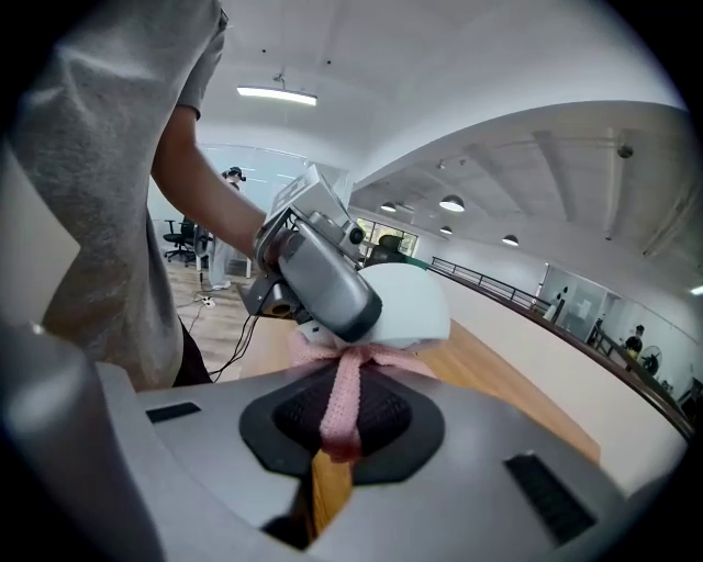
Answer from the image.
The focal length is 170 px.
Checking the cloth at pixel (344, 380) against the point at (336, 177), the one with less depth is the cloth at pixel (344, 380).
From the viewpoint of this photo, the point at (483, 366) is 0.51 metres away.
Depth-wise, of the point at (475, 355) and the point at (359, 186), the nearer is the point at (475, 355).
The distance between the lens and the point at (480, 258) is 5.05 metres.
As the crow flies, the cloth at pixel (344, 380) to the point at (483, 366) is 0.74 metres.
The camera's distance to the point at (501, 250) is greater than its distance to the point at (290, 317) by 4.16 metres.
